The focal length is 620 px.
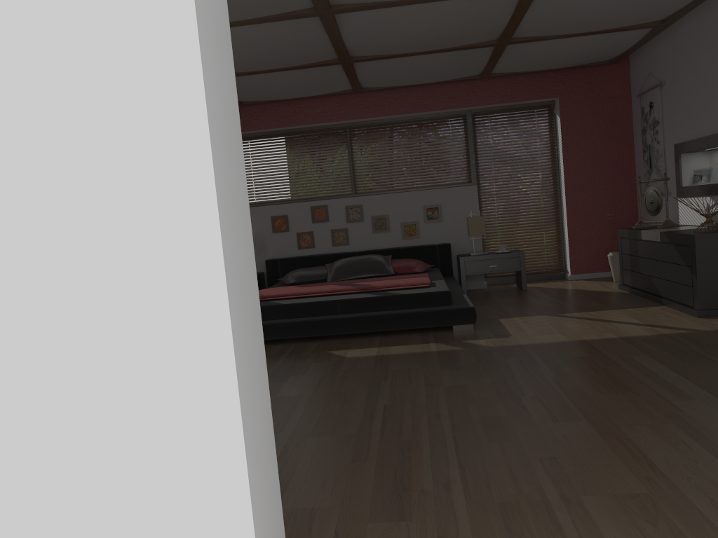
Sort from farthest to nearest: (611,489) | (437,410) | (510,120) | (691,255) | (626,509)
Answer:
(510,120) > (691,255) > (437,410) > (611,489) > (626,509)

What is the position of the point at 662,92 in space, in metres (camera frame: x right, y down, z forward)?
(3.02, -1.76, 6.18)

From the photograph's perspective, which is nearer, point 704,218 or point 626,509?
point 626,509

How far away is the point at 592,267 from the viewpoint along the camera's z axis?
23.7 feet

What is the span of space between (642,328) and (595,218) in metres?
3.09

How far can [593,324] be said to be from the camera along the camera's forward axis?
183 inches

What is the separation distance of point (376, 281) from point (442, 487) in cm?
364

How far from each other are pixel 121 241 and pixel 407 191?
663 centimetres

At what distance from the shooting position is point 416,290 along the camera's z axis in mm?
5190

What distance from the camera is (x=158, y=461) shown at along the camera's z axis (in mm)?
1053

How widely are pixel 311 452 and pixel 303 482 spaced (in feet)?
0.98

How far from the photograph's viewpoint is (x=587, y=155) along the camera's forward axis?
711 cm

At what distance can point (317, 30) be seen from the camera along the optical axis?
4623mm

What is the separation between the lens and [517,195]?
7449 millimetres

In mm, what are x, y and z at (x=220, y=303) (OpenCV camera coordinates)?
(-227, 57, 1020)

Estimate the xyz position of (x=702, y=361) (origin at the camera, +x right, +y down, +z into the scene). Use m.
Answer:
(1.88, 0.51, 3.39)

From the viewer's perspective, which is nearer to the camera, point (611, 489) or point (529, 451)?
point (611, 489)

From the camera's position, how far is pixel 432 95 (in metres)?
7.19

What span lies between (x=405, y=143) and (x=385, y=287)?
8.80 ft

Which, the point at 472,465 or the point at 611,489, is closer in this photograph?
the point at 611,489

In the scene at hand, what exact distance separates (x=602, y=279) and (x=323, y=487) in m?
5.61

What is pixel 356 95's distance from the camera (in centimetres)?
726

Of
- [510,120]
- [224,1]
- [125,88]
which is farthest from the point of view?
[510,120]
